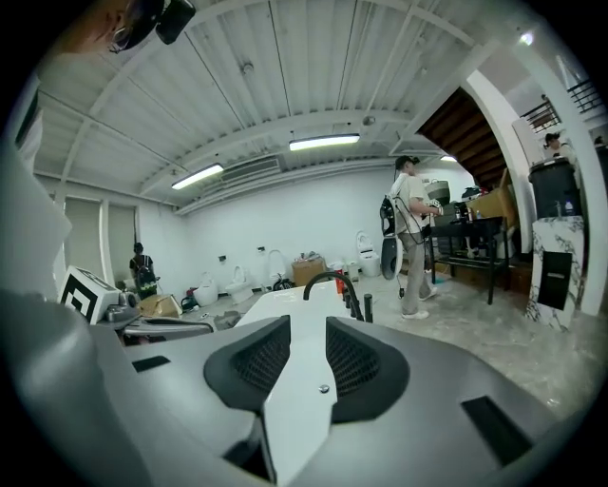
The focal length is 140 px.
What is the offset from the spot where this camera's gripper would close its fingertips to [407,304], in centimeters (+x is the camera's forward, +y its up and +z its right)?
(149.2, -75.4, 138.8)

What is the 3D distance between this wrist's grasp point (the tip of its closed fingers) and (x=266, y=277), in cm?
455.6

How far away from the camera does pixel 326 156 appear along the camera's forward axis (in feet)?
12.853

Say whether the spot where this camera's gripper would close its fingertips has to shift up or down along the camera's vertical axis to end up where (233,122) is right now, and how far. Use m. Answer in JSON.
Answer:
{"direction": "up", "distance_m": 2.340}

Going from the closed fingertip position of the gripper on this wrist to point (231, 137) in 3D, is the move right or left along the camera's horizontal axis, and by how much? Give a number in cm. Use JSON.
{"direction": "left", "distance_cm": 144.5}

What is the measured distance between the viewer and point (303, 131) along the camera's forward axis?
2.737m

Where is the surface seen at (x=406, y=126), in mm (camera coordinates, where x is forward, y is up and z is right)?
(2534, 2957, 2567)

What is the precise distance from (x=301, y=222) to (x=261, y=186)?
5.651 ft

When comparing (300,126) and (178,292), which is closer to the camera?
(300,126)

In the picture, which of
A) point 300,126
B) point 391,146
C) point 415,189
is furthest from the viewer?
point 391,146

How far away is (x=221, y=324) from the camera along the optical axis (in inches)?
63.95

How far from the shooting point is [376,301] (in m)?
2.378

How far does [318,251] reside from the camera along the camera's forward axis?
4323 millimetres

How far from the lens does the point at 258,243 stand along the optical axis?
174.29 inches

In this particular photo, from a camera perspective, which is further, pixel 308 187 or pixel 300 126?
pixel 308 187

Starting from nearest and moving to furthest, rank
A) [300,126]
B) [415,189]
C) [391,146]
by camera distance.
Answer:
[415,189] → [300,126] → [391,146]

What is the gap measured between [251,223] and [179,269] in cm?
290.9

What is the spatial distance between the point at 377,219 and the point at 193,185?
5.879m

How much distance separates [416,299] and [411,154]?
4.345 metres

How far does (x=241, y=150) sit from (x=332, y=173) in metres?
2.657

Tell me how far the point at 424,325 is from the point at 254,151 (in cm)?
463.9

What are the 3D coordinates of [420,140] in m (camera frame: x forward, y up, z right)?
(2.764, 2.834, 3.187)

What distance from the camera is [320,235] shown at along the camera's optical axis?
4323 millimetres

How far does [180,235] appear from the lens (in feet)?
13.679

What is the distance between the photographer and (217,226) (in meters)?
4.503

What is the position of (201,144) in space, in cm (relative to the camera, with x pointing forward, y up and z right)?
(230.8, 211.9, -214.7)
